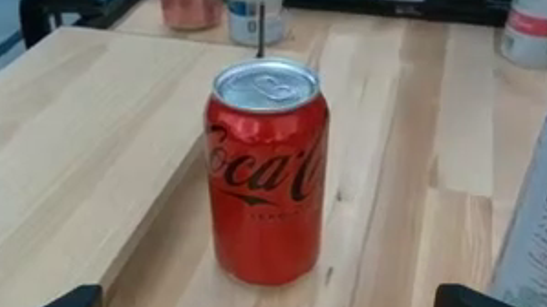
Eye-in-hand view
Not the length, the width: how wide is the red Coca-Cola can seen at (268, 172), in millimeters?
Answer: 62 millimeters.
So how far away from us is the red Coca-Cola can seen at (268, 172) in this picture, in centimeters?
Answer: 30.6 centimeters.
